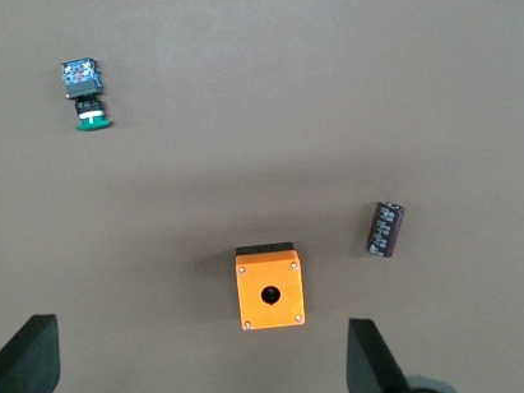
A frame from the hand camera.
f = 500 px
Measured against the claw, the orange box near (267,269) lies right.
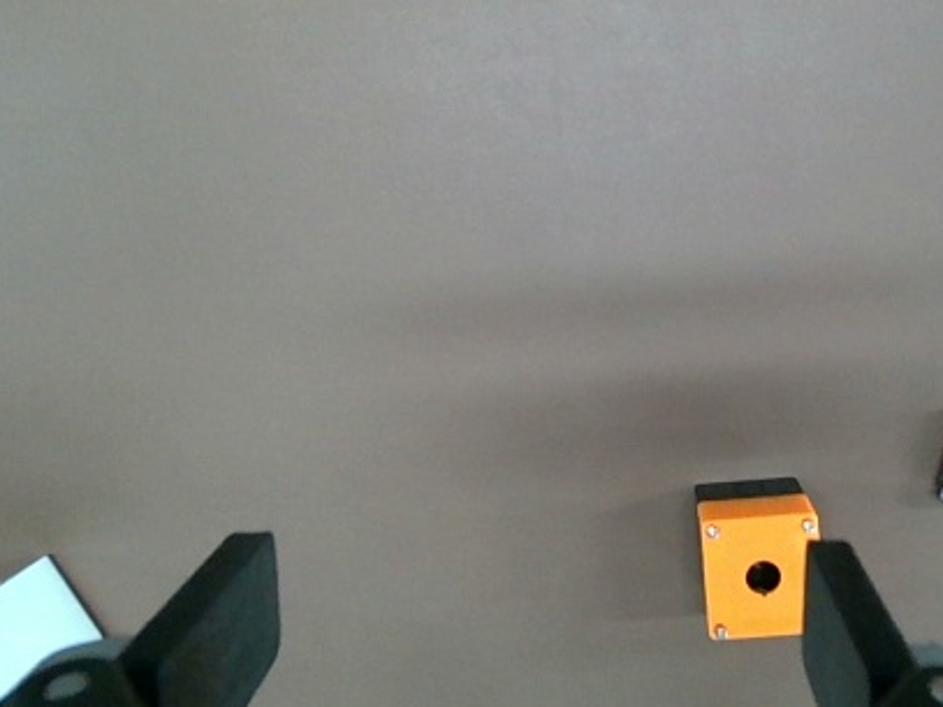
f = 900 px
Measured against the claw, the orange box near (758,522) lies right.
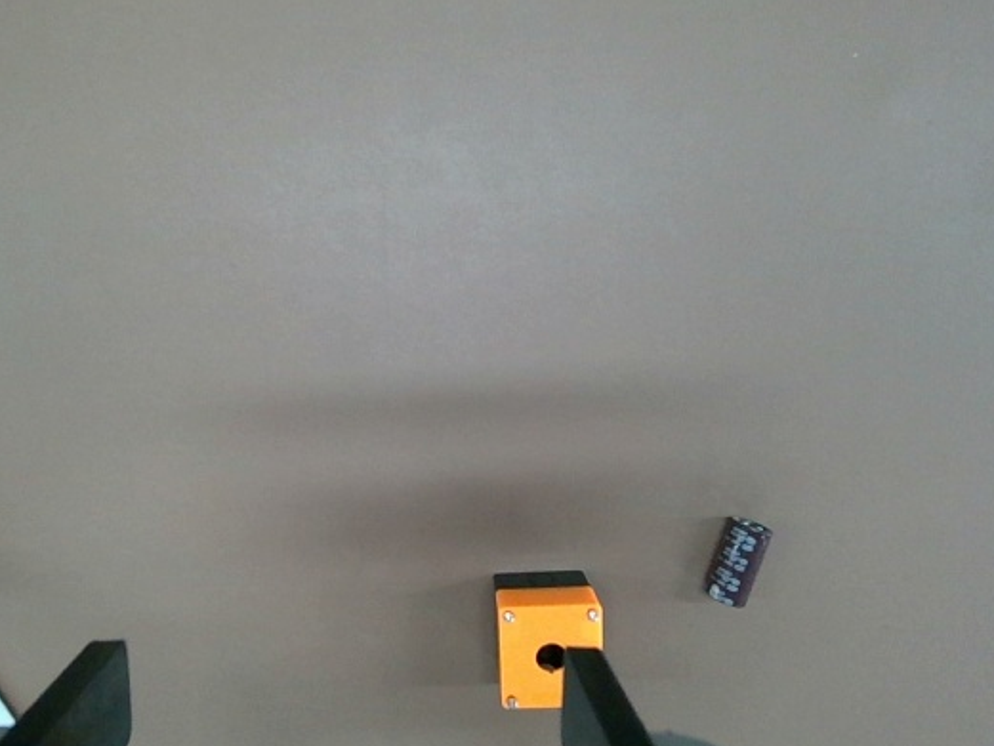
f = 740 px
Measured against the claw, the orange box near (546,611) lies right.
